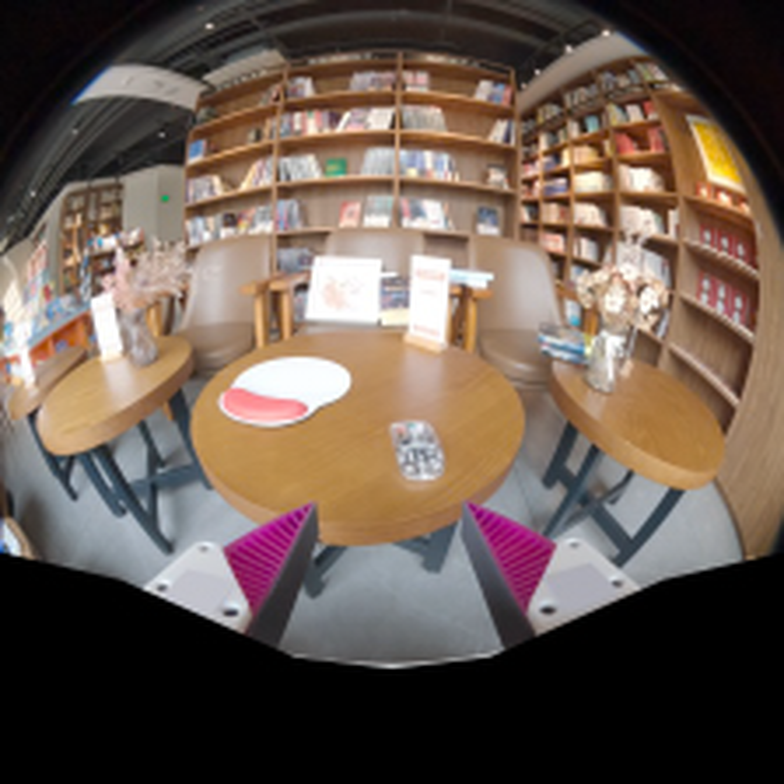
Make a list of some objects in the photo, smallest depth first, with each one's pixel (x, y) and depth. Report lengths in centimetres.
clear glass ashtray: [418, 449]; 39.0 cm
white and red mouse pad: [285, 390]; 53.5 cm
glass vase: [607, 355]; 54.8 cm
white sign stand: [428, 278]; 67.8 cm
book: [393, 288]; 121.9 cm
framed picture: [344, 288]; 122.4 cm
brown leather chair: [393, 250]; 126.5 cm
brown leather chair: [523, 285]; 126.8 cm
brown leather chair: [218, 320]; 127.7 cm
book: [337, 166]; 184.5 cm
book: [379, 208]; 188.1 cm
book: [488, 222]; 198.2 cm
book: [348, 215]; 210.0 cm

